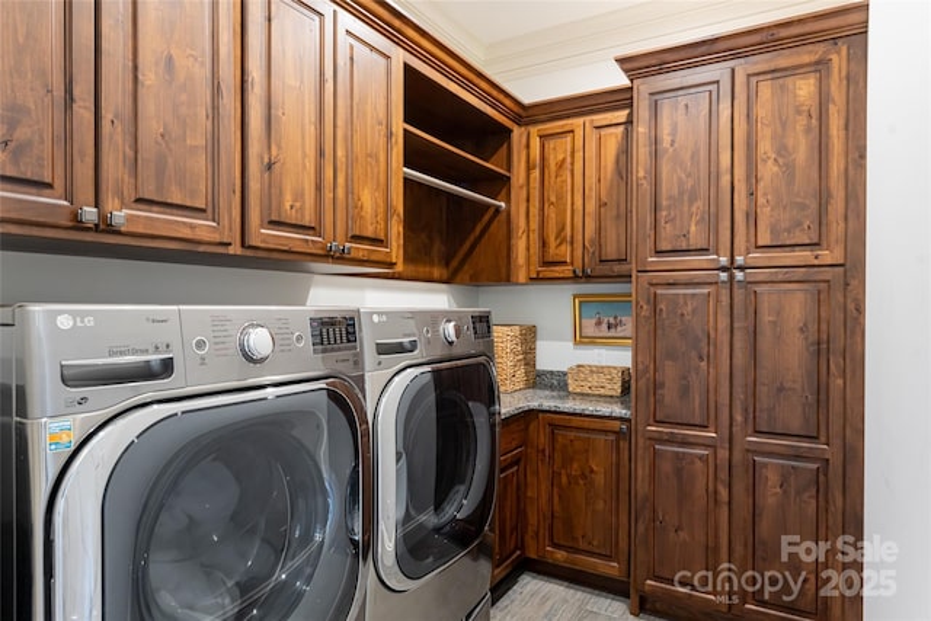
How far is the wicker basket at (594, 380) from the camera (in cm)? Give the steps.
Edge pixels: (566, 379), (630, 382)
Actual span ≈ 36.6 cm
Apparent span = √((630 - 566)² + (382 - 379)²) = 64 px
Focal length ≈ 510 px
Distance from the camera = focal length · actual span / apparent span = 510 · 36.6 / 64 = 291.7 cm
